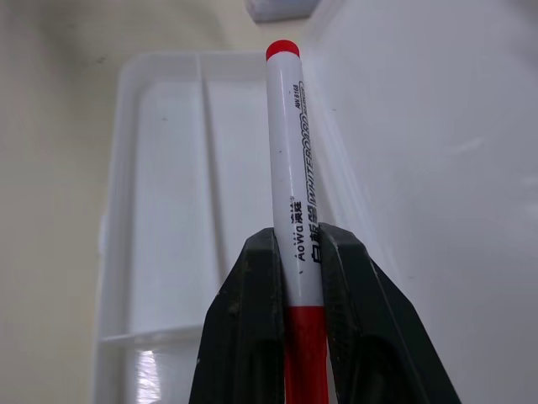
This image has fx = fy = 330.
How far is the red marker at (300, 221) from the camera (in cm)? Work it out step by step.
True span ~ 1.2 cm
Edge pixels: (274, 223), (317, 221)
Apparent span = sqrt((317 - 274)**2 + (223 - 221)**2) = 43 px
Distance from the camera = focal length * true span / apparent span = 330 * 1.2 / 43 = 9.2 cm
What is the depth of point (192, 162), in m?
0.164
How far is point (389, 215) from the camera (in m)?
0.137
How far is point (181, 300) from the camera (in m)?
0.131
